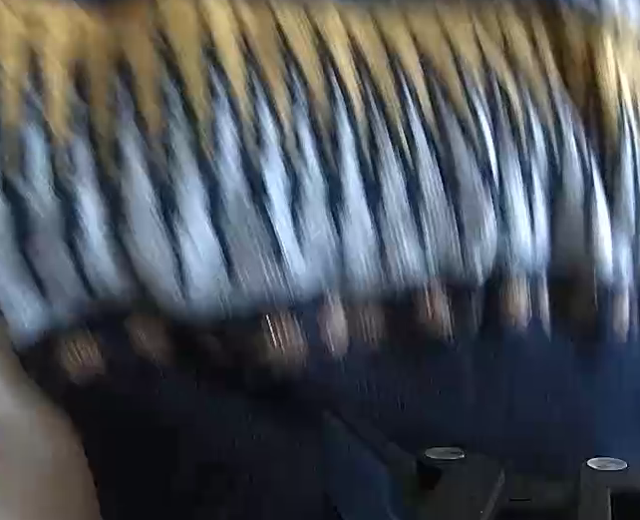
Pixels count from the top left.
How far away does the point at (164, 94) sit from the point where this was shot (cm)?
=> 16.9 cm
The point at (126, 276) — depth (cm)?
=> 15.8 cm
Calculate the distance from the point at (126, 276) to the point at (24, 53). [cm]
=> 6.2 cm
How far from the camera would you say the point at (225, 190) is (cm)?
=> 16.6 cm
